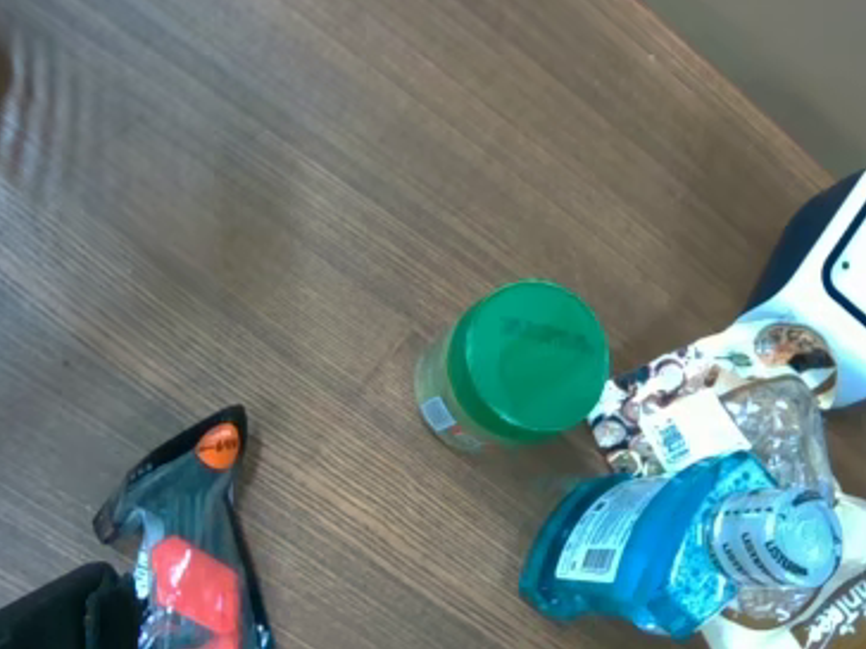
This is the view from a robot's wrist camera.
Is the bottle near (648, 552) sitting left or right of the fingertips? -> Right
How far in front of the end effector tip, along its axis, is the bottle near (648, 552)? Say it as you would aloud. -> One hundred forty-seven millimetres
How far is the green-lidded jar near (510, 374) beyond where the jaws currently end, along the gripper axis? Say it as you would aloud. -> Two hundred five millimetres
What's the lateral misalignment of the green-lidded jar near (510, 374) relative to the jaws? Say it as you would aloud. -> Left four millimetres
